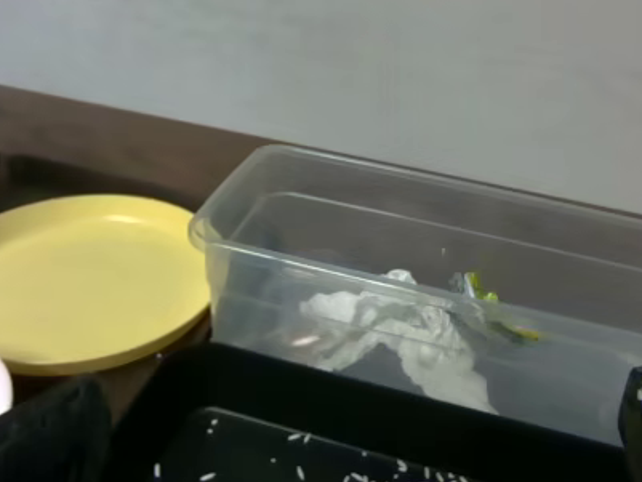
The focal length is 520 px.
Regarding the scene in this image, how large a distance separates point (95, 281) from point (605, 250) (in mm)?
348

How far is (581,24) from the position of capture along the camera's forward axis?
0.486 metres

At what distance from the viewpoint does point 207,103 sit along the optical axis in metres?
0.632

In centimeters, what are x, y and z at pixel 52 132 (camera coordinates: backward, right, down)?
(-58.6, -29.5, -12.0)

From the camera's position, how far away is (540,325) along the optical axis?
236 millimetres

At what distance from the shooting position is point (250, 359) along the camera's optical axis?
273 mm

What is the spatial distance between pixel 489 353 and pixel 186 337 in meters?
0.183

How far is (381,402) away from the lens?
0.263 meters

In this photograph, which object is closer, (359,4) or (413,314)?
(413,314)

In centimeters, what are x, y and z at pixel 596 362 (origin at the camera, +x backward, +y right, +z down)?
(-23.7, 13.0, 5.7)

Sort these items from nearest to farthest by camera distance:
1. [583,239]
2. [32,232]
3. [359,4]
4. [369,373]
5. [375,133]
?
[369,373], [583,239], [32,232], [359,4], [375,133]

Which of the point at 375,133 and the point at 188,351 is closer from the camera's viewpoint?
the point at 188,351

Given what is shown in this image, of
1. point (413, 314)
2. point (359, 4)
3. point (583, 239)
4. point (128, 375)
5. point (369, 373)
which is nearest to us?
point (413, 314)

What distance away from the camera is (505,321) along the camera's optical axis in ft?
0.778

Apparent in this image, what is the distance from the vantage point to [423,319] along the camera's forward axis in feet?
0.824

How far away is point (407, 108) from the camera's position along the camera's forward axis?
0.572 meters

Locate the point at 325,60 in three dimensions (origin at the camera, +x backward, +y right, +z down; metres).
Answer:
(-0.569, 0.006, -0.200)

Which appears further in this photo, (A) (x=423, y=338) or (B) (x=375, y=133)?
(B) (x=375, y=133)

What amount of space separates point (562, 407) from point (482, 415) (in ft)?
0.132

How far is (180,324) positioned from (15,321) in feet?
0.336

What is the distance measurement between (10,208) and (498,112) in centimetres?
47.3

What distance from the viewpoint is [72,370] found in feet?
0.967

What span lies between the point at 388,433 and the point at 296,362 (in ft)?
0.196
